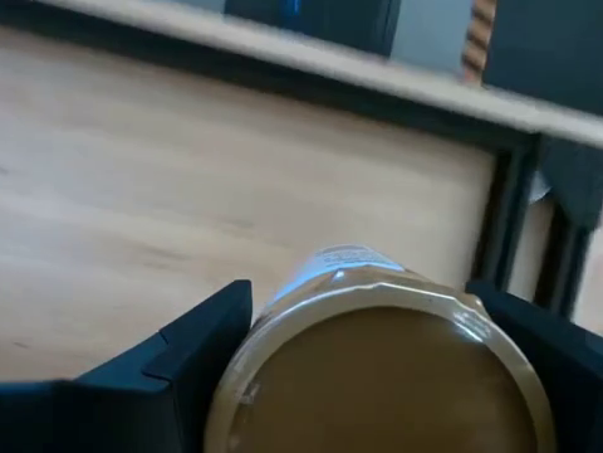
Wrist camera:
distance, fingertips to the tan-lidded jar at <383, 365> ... 0.042 m
